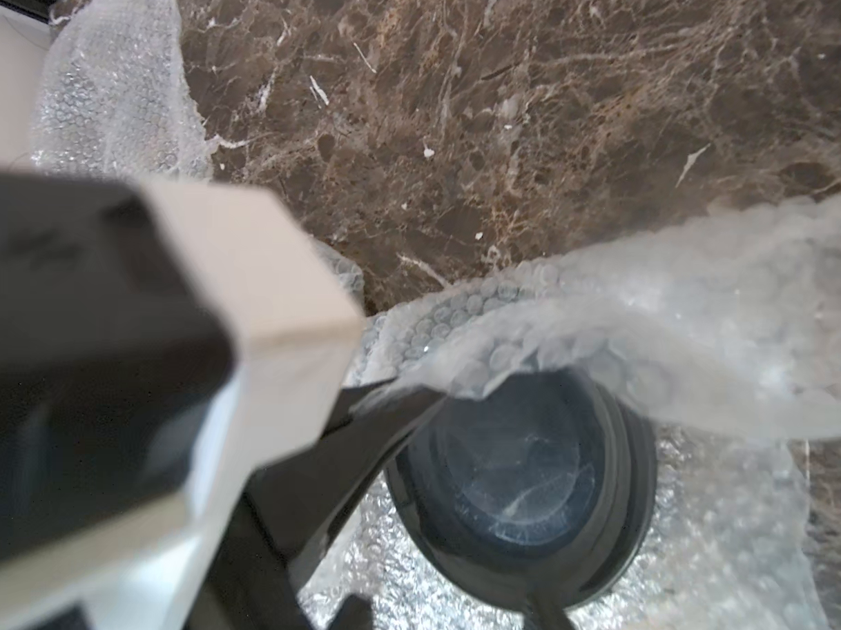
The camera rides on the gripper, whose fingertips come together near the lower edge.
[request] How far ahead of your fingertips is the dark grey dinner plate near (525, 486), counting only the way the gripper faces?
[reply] Something like 4.7 inches.
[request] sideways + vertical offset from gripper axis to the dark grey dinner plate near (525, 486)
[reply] Move the gripper 1.5 inches to the right and 3.0 inches down.
